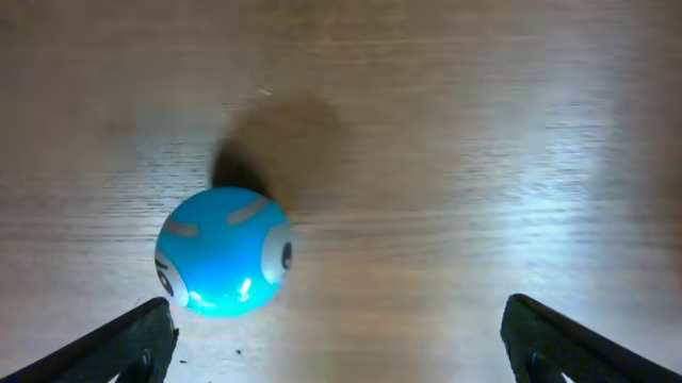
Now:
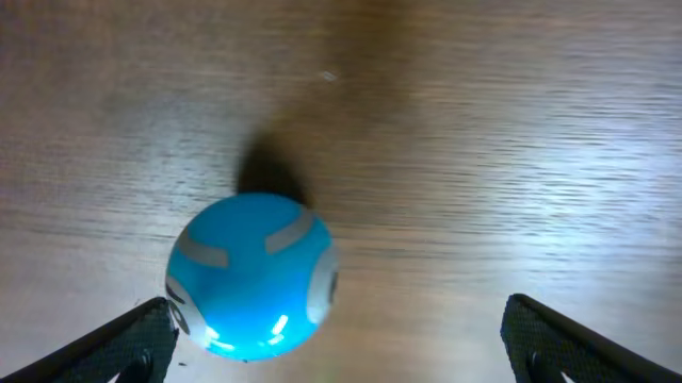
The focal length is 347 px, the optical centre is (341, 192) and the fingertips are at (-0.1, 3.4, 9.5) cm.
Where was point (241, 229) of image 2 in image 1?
[210, 210]
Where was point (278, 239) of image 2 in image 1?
[238, 215]
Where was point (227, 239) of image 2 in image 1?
[198, 217]
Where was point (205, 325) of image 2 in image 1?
[184, 285]
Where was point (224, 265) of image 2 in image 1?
[196, 235]
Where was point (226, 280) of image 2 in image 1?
[199, 247]
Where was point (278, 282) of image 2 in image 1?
[238, 246]
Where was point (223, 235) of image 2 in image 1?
[195, 214]
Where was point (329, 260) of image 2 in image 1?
[282, 233]
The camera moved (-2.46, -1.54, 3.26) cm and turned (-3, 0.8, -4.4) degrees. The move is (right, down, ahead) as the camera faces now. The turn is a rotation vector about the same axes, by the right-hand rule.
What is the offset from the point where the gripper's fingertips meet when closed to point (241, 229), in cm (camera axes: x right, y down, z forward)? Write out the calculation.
Match in image 1: (210, 210)
Lens distortion: small
Corrected for the turn = (210, 210) rotated by (3, -0.8, 4.4) degrees = (204, 182)
Disparity in y = 182 - 229 = -47 px
Pixels from centre = 182 - 192 = -10 px
Depth = (focal length * move down - pixels from centre * move ahead) / disparity = (347 * (-1.54) - (-10) * 3.26) / (-47) = (-534.38 - (-32.6)) / (-47) = -501.78 / (-47) = 10.7 cm
Right of the camera = (x - centre x) * depth / focal length = (241 - 341) * 10.7 / 347 = -3.1 cm
Down from the camera = (y - centre y) * depth / focal length = (229 - 192) * 10.7 / 347 = 1.1 cm
Offset = (right, down, depth) - fingertips = (-3.1, 1.1, 10.7) - (-0.1, 3.4, 9.5) = (-3.0, -2.3, 1.2) cm
Would the fingertips close on that exact spot? no
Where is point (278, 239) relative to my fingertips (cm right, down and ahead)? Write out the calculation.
Match in image 1: (238, 215)
Lens distortion: small
Corrected for the turn = (238, 215) rotated by (3, -0.8, 4.4) degrees = (232, 189)
Disparity in y = 189 - 239 = -50 px
Pixels from centre = 189 - 192 = -3 px
Depth = (focal length * move down - pixels from centre * move ahead) / disparity = (347 * (-1.54) - (-3) * 3.26) / (-50) = (-534.38 - (-9.78)) / (-50) = -524.6 / (-50) = 10.5 cm
Right of the camera = (x - centre x) * depth / focal length = (278 - 341) * 10.5 / 347 = -1.9 cm
Down from the camera = (y - centre y) * depth / focal length = (239 - 192) * 10.5 / 347 = 1.4 cm
Offset = (right, down, depth) - fingertips = (-1.9, 1.4, 10.5) - (-0.1, 3.4, 9.5) = (-1.8, -2.0, 1.0) cm
Would the fingertips close on that exact spot? no
